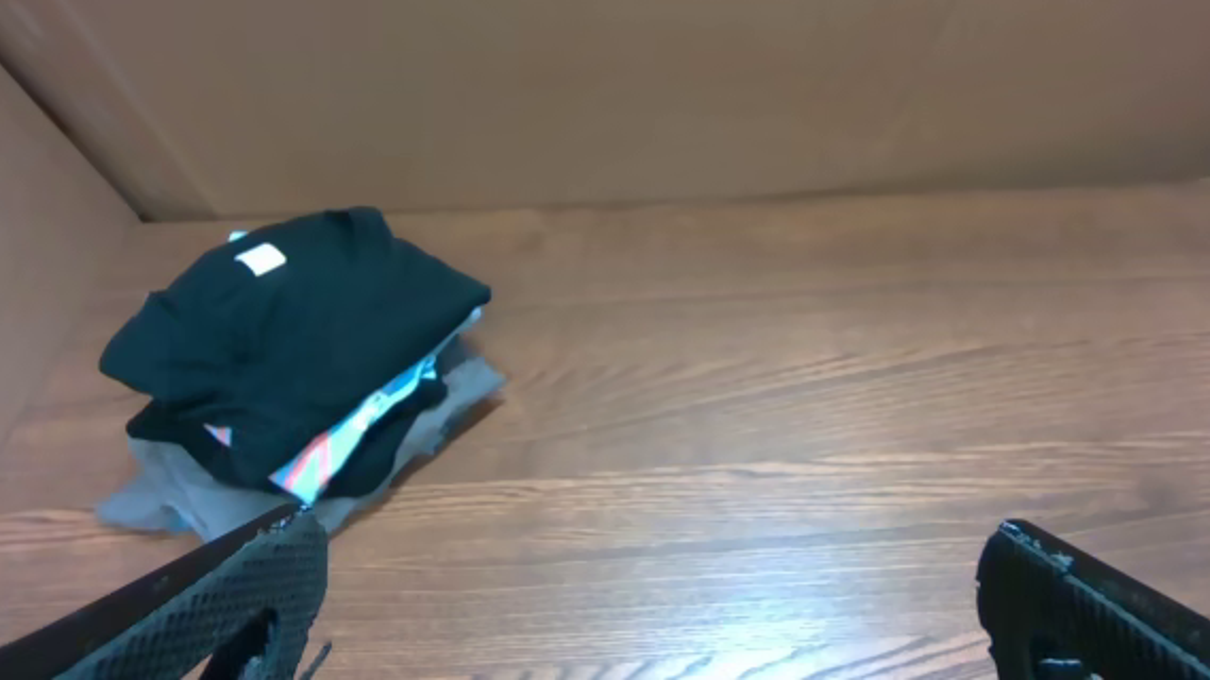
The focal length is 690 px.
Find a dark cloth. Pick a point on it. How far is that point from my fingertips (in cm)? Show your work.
Where the fingertips would meet: pixel (650, 543), depth: about 9.5 cm
Dark cloth: pixel (260, 353), depth: about 54.1 cm
Forward = object depth - fingertip depth = 54.1 - 9.5 = 44.6 cm
Right of the fingertips: about -31.2 cm
Down from the fingertips: about 0.9 cm
Total distance = sqrt(forward^2 + right^2 + down^2) = sqrt(44.6^2 + (-31.2)^2 + 0.9^2) = 54.4 cm
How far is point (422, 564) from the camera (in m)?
0.583
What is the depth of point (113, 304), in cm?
75.7
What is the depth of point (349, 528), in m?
0.602
